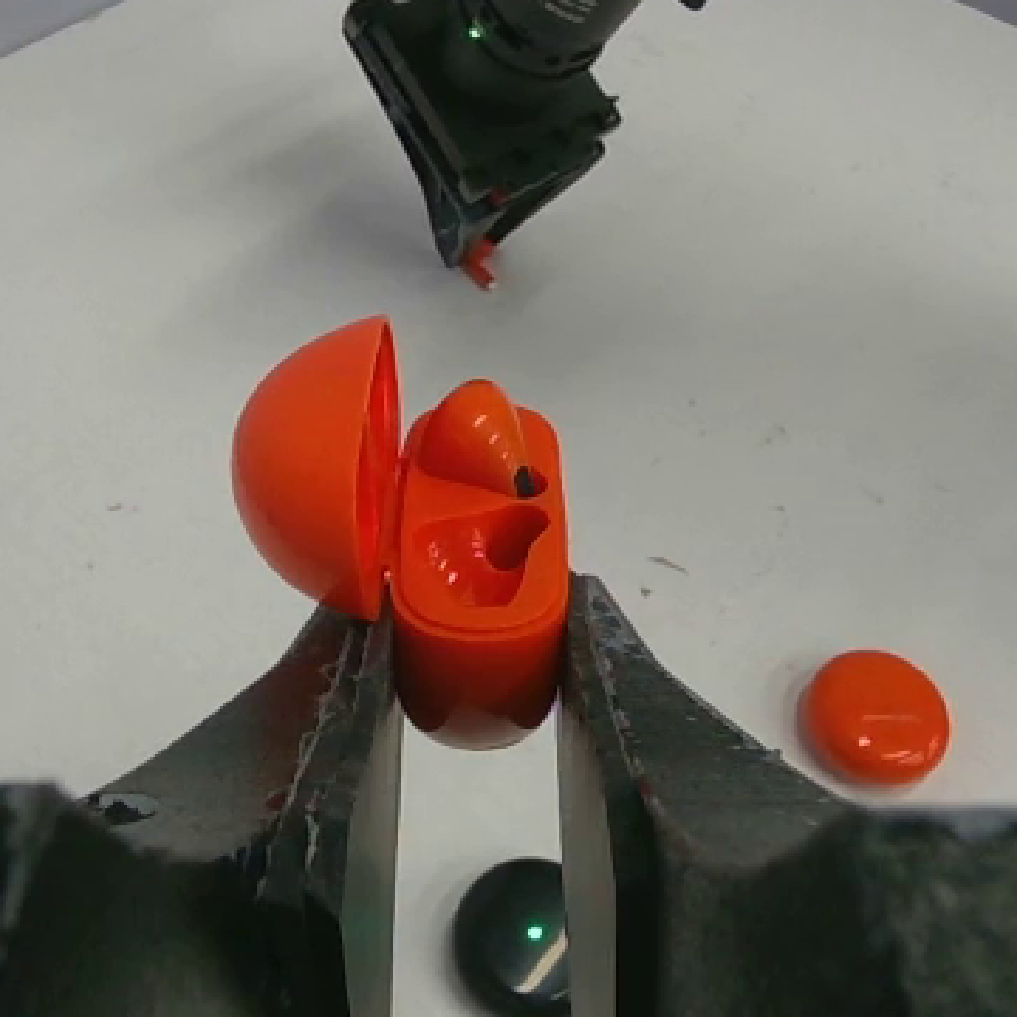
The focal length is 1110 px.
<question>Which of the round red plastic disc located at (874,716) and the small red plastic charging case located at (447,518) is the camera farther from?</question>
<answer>The round red plastic disc lies farther out.</answer>
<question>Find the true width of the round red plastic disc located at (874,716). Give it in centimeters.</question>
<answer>4.8 centimeters</answer>
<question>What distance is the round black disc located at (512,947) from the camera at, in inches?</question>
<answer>Roughly 12.8 inches.</answer>
